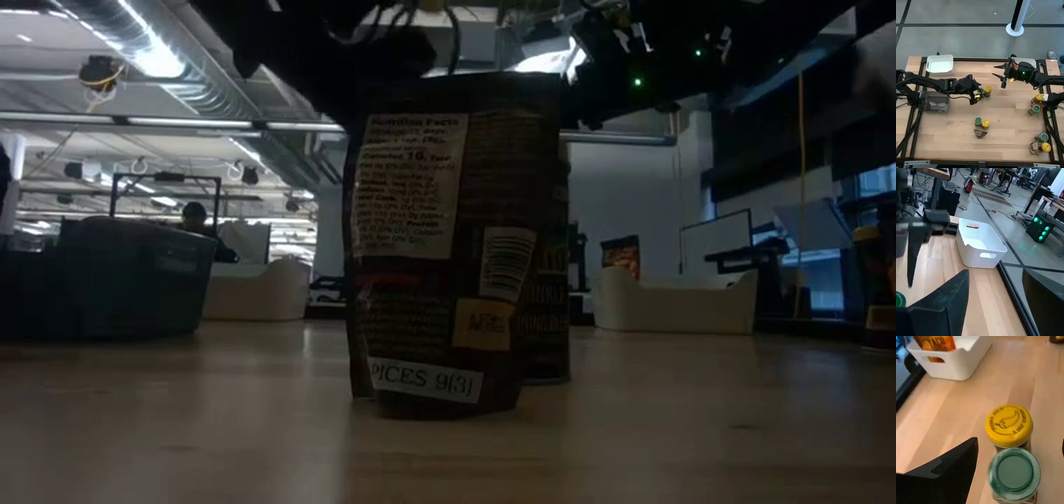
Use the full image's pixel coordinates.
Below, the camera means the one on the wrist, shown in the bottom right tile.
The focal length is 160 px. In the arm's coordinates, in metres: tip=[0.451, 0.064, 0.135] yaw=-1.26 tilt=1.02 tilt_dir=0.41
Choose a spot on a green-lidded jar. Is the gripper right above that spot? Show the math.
Green-lidded jar: pixel (1014, 471)
Going straight down, the gripper lands at: (1019, 463)
Gap right in the picture ≈ -0.005 m
Gap up in the picture ≈ -0.007 m
Picture right, in the arm's axes = (cos(yaw), sin(yaw)) = (cos(-1.26), sin(-1.26)) = (0.306, -0.952)
Picture up, in the arm's axes = (-sin(yaw), cos(yaw)) = (0.952, 0.306)
Move = gap right × picture right + gap up × picture up = -0.005 × (0.306, -0.952) + (-0.007) × (0.952, 0.306) = (-0.008, 0.003) m
Goal = tip + move = (0.451, 0.064) + (-0.008, 0.003) = (0.443, 0.067) m
Length of the move = √((-0.008)² + 0.003²) = 0.009 m
Lined up (within 0.02 m)? 0.009 < 0.02, so yes
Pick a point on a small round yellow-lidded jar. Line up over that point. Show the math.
Small round yellow-lidded jar: pixel (1008, 425)
Going straight down, the gripper lands at: (1019, 463)
Gap right in the picture ≈ -0.008 m
Gap up in the picture ≈ 0.038 m
Picture right, in the arm's axes = (cos(yaw), sin(yaw)) = (cos(-1.26), sin(-1.26)) = (0.306, -0.952)
Picture up, in the arm's axes = (-sin(yaw), cos(yaw)) = (0.952, 0.306)
Move = gap right × picture right + gap up × picture up = -0.008 × (0.306, -0.952) + 0.038 × (0.952, 0.306) = (0.034, 0.019) m
Goal = tip + move = (0.451, 0.064) + (0.034, 0.019) = (0.485, 0.083) m
Length of the move = √(0.034² + 0.019²) = 0.039 m
Lined up before moving (within 0.02 m)? 0.039 ≥ 0.02, so no
